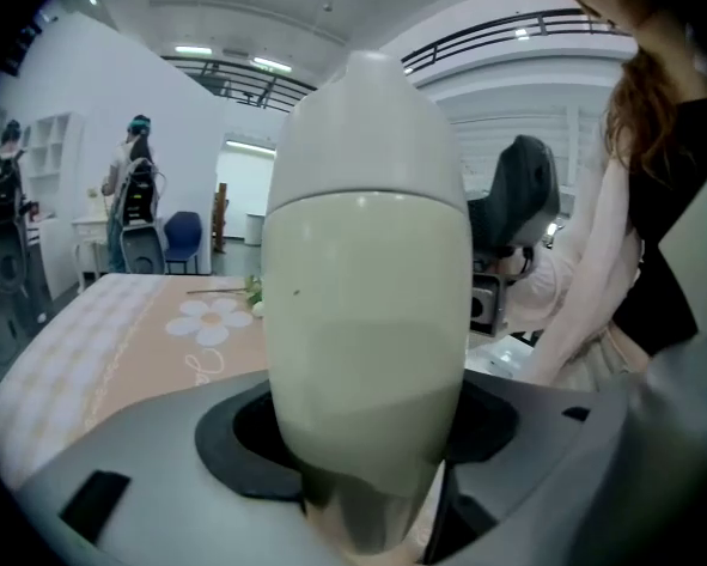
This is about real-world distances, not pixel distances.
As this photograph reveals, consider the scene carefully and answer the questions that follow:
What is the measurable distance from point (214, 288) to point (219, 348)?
0.24 m

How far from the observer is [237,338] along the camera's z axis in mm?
296

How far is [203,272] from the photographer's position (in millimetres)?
1819

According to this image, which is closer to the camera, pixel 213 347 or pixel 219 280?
pixel 213 347

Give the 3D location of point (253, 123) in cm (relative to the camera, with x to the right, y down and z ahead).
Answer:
(-192.2, -296.5, 246.2)

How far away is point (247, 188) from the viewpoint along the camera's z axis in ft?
11.84

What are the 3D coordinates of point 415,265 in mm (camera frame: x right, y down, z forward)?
(16, -4, 44)

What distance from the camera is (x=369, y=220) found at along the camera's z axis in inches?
1.67

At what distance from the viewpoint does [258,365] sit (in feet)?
0.84

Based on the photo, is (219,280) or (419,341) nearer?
(419,341)

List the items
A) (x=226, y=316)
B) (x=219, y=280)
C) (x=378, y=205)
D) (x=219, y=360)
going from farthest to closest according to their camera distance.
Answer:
(x=219, y=280), (x=226, y=316), (x=219, y=360), (x=378, y=205)

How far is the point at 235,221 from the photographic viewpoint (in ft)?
12.23

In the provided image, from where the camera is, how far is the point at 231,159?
313.6cm

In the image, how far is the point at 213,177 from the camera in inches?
61.21

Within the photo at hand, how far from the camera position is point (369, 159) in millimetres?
44

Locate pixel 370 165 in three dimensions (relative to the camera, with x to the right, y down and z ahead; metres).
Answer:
(0.004, -0.032, 0.044)

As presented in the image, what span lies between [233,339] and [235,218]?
14.956 ft

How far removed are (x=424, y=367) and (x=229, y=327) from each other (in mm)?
384

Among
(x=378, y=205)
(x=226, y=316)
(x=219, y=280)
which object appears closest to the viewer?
(x=378, y=205)

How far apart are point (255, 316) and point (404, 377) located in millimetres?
405

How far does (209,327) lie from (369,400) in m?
0.38

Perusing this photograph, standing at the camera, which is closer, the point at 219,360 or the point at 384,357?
the point at 384,357

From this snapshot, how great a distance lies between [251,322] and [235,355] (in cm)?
10.3
